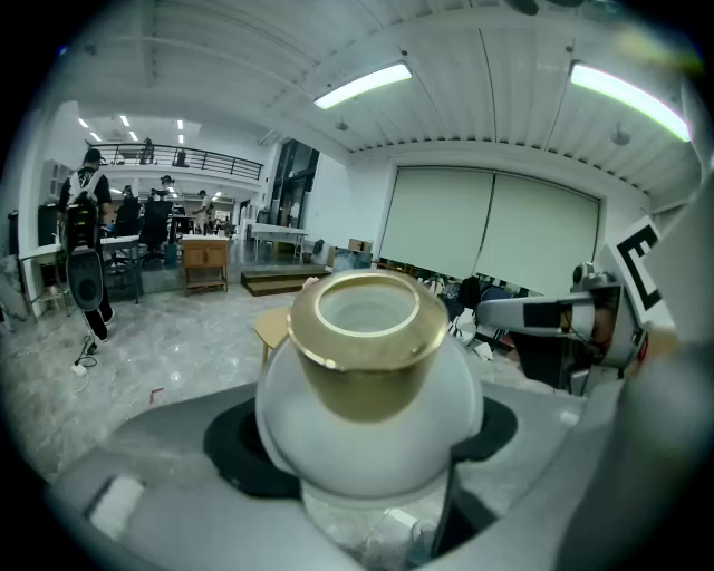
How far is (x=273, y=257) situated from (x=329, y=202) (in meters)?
1.72

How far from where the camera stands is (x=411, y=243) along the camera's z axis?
2.73 meters

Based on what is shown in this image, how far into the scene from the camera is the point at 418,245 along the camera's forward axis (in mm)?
2656

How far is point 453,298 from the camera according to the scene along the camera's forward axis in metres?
2.23

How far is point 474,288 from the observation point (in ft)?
7.17

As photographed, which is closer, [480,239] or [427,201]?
[480,239]

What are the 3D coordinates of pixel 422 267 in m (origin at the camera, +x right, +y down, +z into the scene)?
(1.012, -0.357, 2.677)

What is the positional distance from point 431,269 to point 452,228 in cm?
72.5

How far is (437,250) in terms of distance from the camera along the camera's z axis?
248.6cm

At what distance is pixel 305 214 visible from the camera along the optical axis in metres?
4.54

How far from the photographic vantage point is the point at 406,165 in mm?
2525

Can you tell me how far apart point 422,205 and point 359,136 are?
1614 mm

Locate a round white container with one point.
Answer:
[374,460]

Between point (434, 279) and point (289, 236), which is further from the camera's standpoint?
point (289, 236)

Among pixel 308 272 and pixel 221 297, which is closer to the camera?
pixel 221 297

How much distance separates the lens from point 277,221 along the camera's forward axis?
5414 mm

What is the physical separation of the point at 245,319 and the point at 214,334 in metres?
0.37

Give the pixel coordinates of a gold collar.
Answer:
[368, 351]

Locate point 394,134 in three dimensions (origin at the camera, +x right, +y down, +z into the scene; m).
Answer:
(0.518, -2.397, 2.045)
